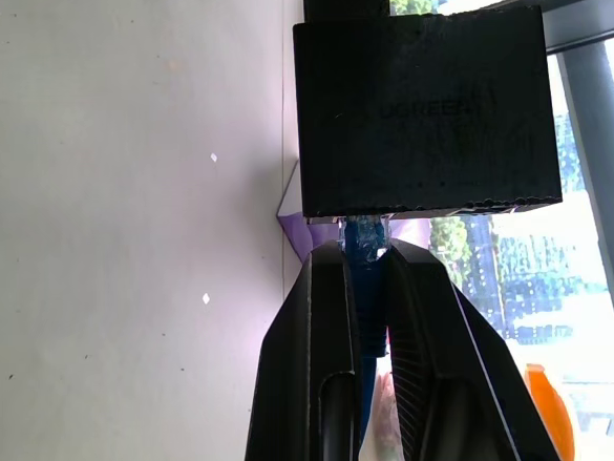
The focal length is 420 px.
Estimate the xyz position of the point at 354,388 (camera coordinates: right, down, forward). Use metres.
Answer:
(0.007, 0.023, 0.060)

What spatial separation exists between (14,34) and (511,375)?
19.0 centimetres

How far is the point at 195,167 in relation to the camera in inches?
9.50

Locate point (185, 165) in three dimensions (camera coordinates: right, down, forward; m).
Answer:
(-0.069, -0.037, 0.233)

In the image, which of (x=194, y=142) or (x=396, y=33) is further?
(x=194, y=142)

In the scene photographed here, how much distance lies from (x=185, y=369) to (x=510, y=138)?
17.6 centimetres

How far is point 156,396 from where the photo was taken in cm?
18.0

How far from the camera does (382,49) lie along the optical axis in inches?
3.18

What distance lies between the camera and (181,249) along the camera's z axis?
0.216 m

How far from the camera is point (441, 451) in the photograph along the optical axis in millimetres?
65

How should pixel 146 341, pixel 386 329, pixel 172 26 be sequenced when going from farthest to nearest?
1. pixel 172 26
2. pixel 146 341
3. pixel 386 329

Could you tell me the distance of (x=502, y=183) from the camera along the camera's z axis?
7.9 centimetres

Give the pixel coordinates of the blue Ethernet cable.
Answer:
[365, 292]

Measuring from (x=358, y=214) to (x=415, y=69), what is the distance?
3.0 cm

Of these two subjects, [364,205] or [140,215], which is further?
[140,215]

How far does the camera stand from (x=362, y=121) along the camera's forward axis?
8.1cm

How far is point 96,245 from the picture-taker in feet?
0.548

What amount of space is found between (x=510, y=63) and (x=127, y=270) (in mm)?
163
